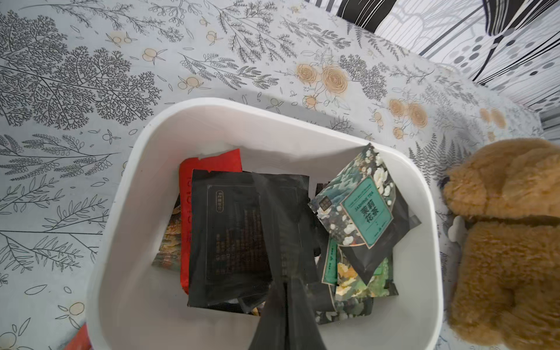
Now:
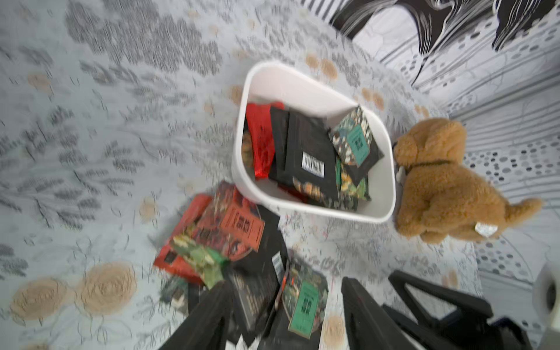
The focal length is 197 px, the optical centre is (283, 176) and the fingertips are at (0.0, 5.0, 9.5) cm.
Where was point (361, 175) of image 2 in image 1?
[377, 258]
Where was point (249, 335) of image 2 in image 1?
out of view
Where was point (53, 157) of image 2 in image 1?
out of view
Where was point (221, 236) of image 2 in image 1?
out of view
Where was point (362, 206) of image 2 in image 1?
[382, 306]
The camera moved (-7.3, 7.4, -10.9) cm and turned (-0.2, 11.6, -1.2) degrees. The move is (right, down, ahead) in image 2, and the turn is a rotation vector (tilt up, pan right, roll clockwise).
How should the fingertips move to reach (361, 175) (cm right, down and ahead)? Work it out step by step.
In image 1: (377, 258)
Lens distortion: small
Corrected for the turn = (377, 258) rotated by (0.2, -11.6, 1.2) degrees = (330, 253)
Shift in y = 253 - 175 = 78 px
Pixels from centre = 253 - 176 = 77 px
Depth = (focal length × move down - pixels from centre × move ahead) / shift = (197 × 7.4 - 77 × (-10.9)) / 78 = (1457.8 - (-839.3)) / 78 = 2297.1 / 78 = 29.4 cm
Right of the camera = (x - centre x) × depth / focal length = (361 - 283) × 29.4 / 197 = 11.6 cm
Down from the camera = (y - centre y) × depth / focal length = (175 - 176) × 29.4 / 197 = -0.1 cm
Offset = (right, down, depth) - fingertips = (11.6, -0.1, 29.4) - (0.0, 5.0, 9.5) = (11.6, -5.1, 19.9) cm
Between the fingers? no
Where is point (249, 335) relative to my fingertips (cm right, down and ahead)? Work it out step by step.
In image 1: out of view, so can't triangulate
Depth by eye ≈ 19.8 cm
Right of the camera ≈ -3.5 cm
Down from the camera ≈ 14.9 cm
Offset = (right, down, depth) - fingertips = (-3.5, 14.9, 19.8) - (0.0, 5.0, 9.5) = (-3.5, 9.9, 10.3) cm
Between the fingers? no
